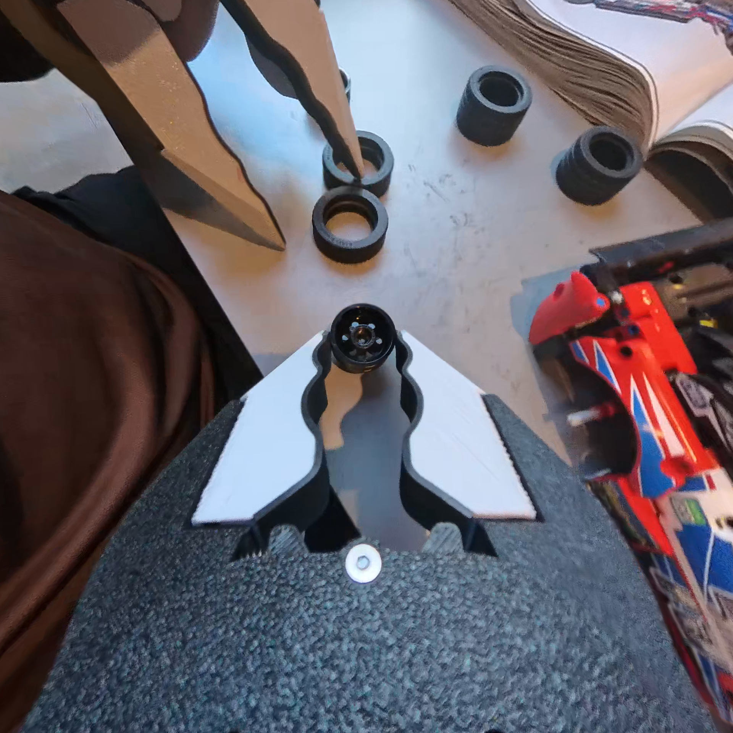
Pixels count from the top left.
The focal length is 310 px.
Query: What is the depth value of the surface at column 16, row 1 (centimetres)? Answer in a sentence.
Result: Along the camera's viewing axis, the surface at column 16, row 1 is 9.3 centimetres out.
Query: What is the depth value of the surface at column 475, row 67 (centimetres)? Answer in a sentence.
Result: Along the camera's viewing axis, the surface at column 475, row 67 is 23.1 centimetres out.
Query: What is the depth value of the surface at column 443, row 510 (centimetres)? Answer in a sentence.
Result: Along the camera's viewing axis, the surface at column 443, row 510 is 6.7 centimetres out.
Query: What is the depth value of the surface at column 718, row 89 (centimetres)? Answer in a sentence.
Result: Along the camera's viewing axis, the surface at column 718, row 89 is 22.7 centimetres out.
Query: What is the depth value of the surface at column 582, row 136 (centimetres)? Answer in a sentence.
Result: Along the camera's viewing axis, the surface at column 582, row 136 is 19.2 centimetres out.
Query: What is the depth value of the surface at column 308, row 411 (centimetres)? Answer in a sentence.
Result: Along the camera's viewing axis, the surface at column 308, row 411 is 9.2 centimetres out.
